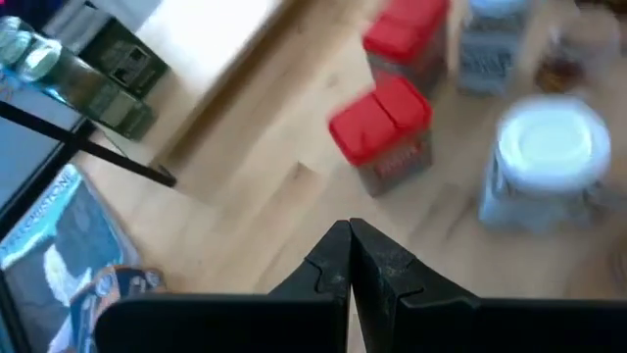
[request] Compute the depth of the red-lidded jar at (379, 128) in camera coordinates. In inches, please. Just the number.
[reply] 8.4
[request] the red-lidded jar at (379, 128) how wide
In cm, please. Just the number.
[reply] 6.3
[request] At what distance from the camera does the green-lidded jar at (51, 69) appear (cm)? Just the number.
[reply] 26.6
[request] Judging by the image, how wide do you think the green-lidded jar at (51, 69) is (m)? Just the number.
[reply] 0.040
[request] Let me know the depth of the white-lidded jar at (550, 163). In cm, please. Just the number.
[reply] 14.7
